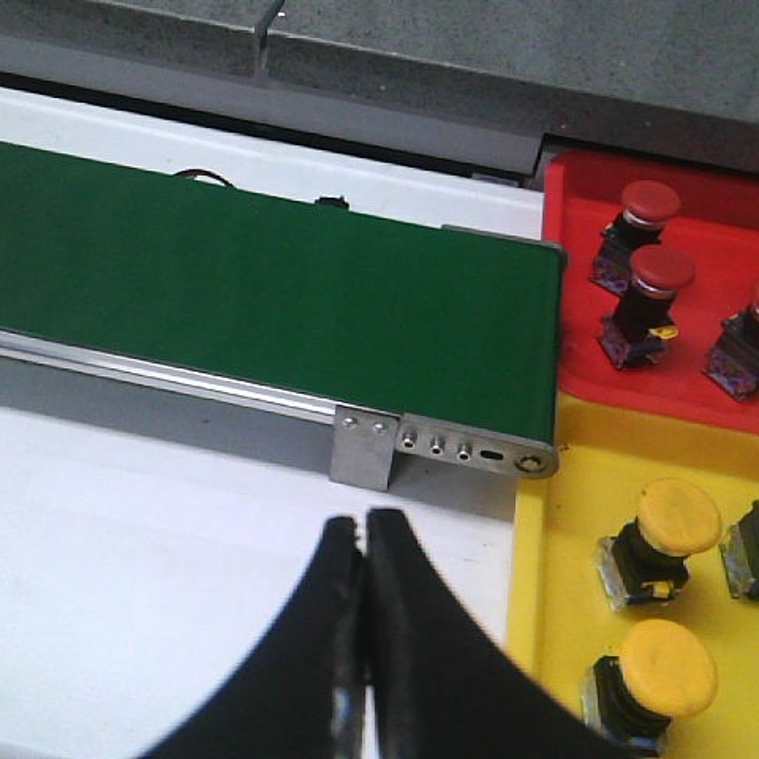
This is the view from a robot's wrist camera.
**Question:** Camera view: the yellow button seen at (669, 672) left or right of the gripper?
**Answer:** right

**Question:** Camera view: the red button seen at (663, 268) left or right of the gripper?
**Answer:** right

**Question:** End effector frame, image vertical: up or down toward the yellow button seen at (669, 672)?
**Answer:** down

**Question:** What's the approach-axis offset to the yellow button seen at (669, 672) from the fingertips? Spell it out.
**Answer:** one hundred forty-eight millimetres

